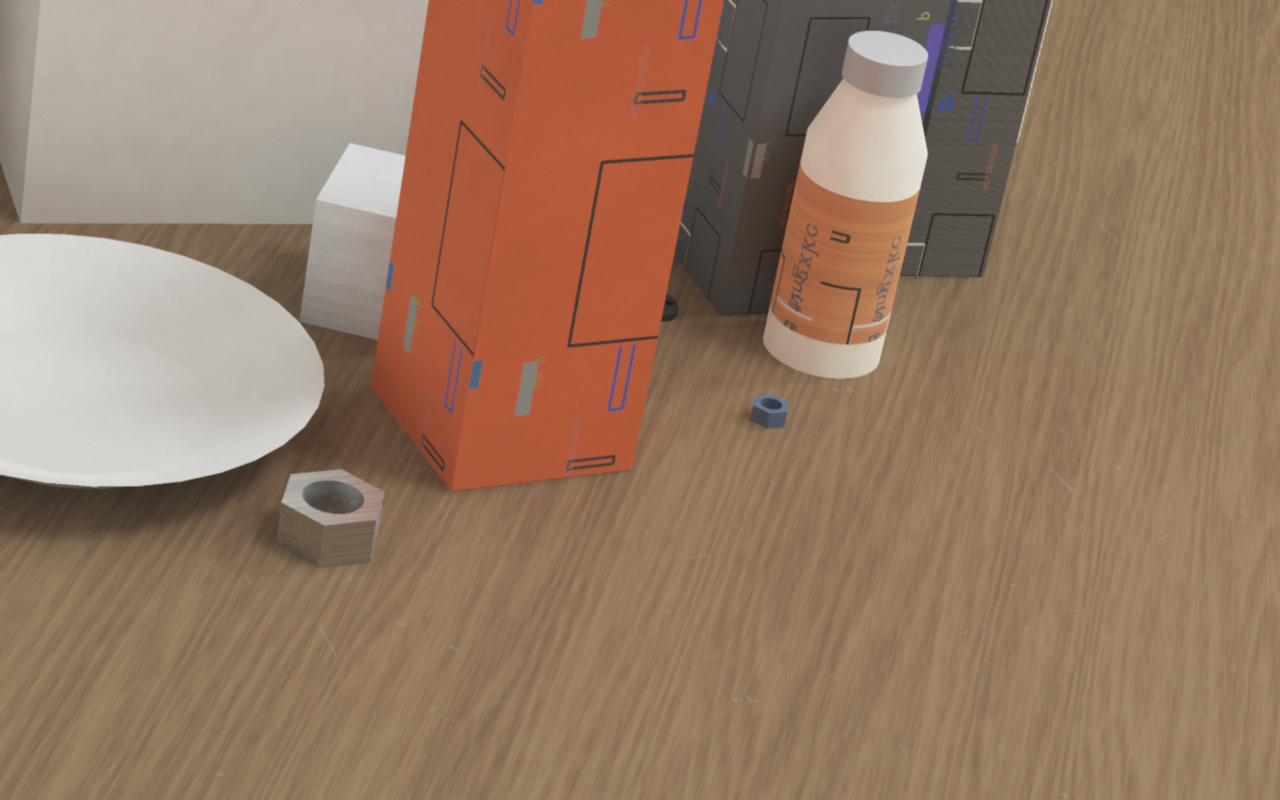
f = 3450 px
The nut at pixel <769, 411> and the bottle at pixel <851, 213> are 0.08 meters apart.
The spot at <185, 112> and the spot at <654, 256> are 0.23 meters apart.
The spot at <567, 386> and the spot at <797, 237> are 0.14 meters apart.
